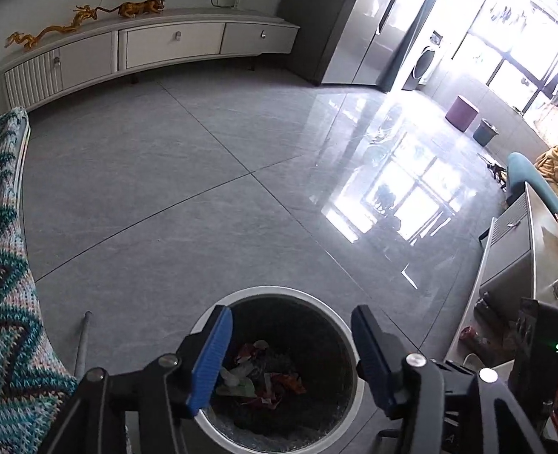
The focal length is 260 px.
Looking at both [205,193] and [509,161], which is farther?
[509,161]

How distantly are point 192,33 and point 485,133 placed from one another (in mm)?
3235

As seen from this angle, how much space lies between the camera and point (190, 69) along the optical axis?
4.508 ft

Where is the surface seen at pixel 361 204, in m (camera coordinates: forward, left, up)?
(0.972, -0.317, 0.090)

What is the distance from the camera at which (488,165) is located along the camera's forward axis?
2.027m

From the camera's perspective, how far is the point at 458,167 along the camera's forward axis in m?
1.618

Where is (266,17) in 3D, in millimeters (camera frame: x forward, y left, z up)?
(1319, 105, 1391)

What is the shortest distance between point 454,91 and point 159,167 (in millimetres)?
3716

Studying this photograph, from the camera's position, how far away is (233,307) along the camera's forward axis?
1.153 feet

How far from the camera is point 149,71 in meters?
1.266

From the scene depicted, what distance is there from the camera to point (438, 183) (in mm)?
1314

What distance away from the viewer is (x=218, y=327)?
99mm

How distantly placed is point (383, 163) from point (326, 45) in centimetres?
92.8

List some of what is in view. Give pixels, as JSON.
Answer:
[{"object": "bin", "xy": [347, 337]}]

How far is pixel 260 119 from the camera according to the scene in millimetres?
1159

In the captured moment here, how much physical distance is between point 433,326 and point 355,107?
143.9 centimetres

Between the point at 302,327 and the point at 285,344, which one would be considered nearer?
the point at 302,327

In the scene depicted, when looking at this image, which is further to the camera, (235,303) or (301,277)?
(301,277)
